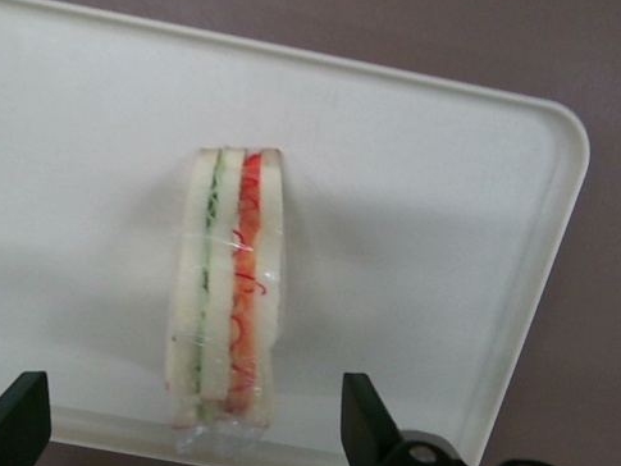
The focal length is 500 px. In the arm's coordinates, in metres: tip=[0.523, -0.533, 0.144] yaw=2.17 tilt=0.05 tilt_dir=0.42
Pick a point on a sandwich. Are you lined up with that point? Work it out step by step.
Sandwich: pixel (227, 286)
Going straight down, the gripper lands at: (211, 295)
Offset right in the picture ≈ 0.008 m
Offset up in the picture ≈ 0.004 m
Picture right, in the arm's axes = (cos(yaw), sin(yaw)) = (cos(2.17), sin(2.17)) = (-0.564, 0.826)
Picture up, in the arm's axes = (-sin(yaw), cos(yaw)) = (-0.826, -0.564)
Move = offset right × picture right + offset up × picture up = 0.008 × (-0.564, 0.826) + 0.004 × (-0.826, -0.564) = (-0.008, 0.004) m
Target = tip + move = (0.523, -0.533) + (-0.008, 0.004) = (0.515, -0.529) m
Distance to move = √((-0.008)² + 0.004²) = 0.009 m
Lined up (within 0.02 m)? 0.009 < 0.02, so yes
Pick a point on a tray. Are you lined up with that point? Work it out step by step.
Tray: pixel (16, 163)
Going straight down, the gripper lands at: (211, 295)
Offset right in the picture ≈ -0.117 m
Offset up in the picture ≈ 0.057 m
Picture right, in the arm's axes = (cos(yaw), sin(yaw)) = (cos(2.17), sin(2.17)) = (-0.564, 0.826)
Picture up, in the arm's axes = (-sin(yaw), cos(yaw)) = (-0.826, -0.564)
Move = offset right × picture right + offset up × picture up = -0.117 × (-0.564, 0.826) + 0.057 × (-0.826, -0.564) = (0.019, -0.129) m
Target = tip + move = (0.523, -0.533) + (0.019, -0.129) = (0.542, -0.662) m
Distance to move = √(0.019² + (-0.129)²) = 0.130 m
Lined up (within 0.02 m)? 0.130 ≥ 0.02, so no
